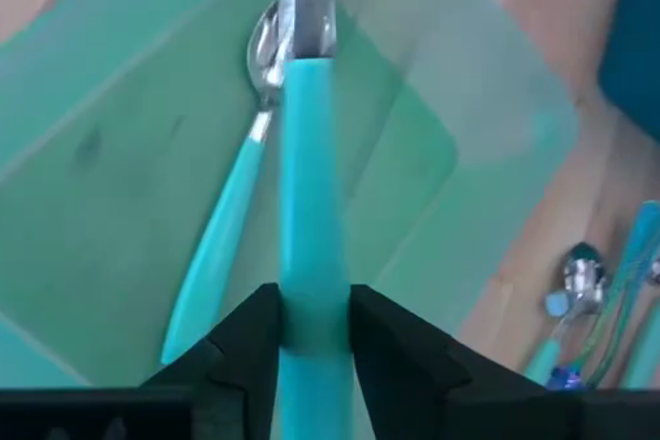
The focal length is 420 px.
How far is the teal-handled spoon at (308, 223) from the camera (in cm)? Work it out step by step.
Real size ≈ 1.5 cm
Edge pixels: (280, 223), (341, 223)
Size in pixels = 341 − 280 = 61 px
Depth = focal length × real size / size in pixels = 420 × 1.5 / 61 = 10.3 cm
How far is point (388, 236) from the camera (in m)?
0.242
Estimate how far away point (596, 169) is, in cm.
30.9
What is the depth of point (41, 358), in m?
0.177
